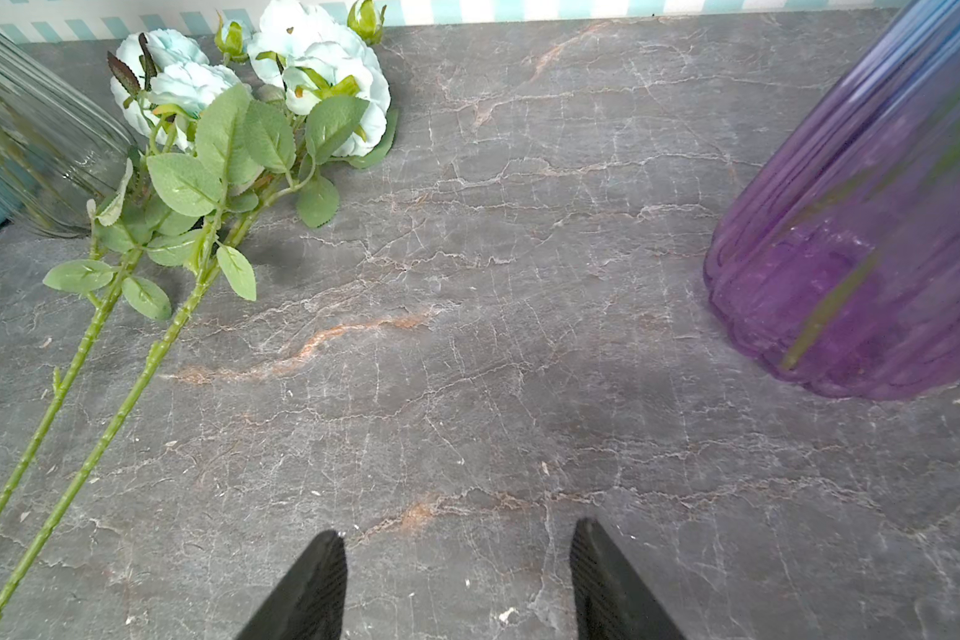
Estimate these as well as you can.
the purple-blue vase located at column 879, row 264 lateral offset from jaws: 6.1 inches to the right.
L/R offset from the gripper to the green stem located at column 61, row 388: 9.9 inches to the left.
tool tip to the green stem located at column 61, row 388 along axis: 6.1 inches.
fingertip plane to the purple-blue vase: 3.2 inches.
Wrist-cam up/down from the gripper's centerline toward the purple-blue vase: Up.
